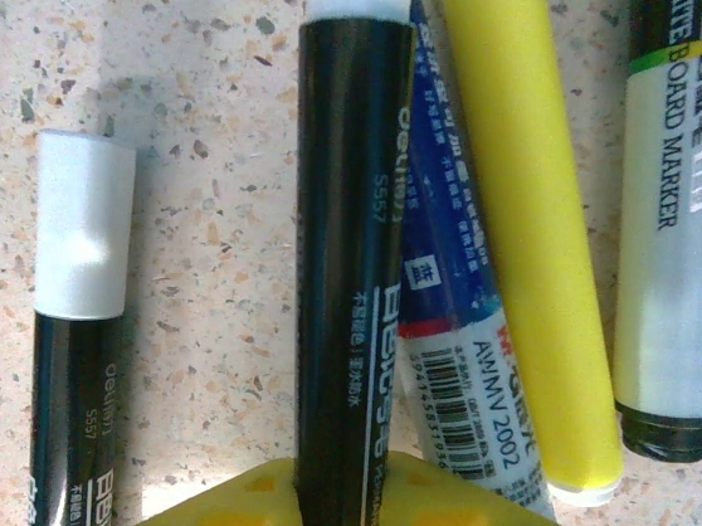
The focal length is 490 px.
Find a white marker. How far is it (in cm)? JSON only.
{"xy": [677, 222], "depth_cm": 7.6}
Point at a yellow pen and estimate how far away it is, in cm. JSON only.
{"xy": [516, 185], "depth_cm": 7.4}
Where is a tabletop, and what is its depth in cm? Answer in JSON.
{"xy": [206, 146], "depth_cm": 9.1}
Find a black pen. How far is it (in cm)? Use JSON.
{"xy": [351, 272], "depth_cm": 6.1}
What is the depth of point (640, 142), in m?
0.078
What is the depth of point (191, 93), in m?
0.090
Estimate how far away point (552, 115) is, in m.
0.072
